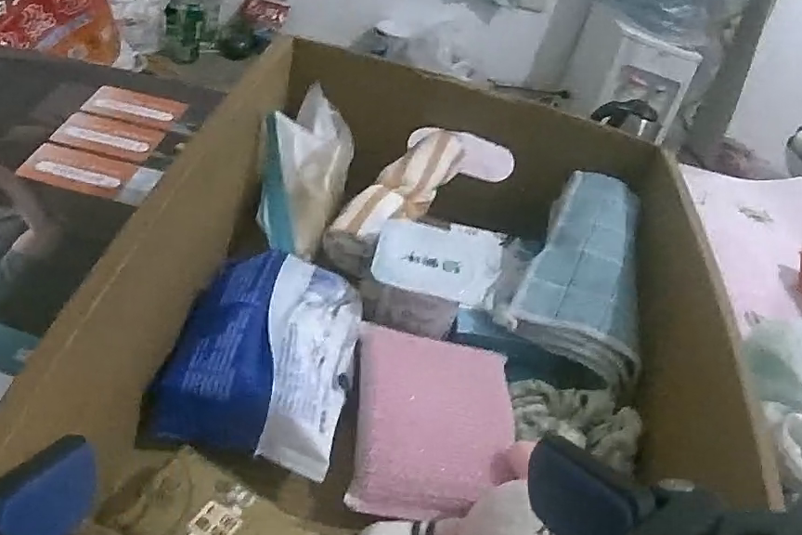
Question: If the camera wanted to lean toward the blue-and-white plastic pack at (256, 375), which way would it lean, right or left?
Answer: left

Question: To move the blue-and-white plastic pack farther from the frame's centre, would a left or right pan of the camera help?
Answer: right

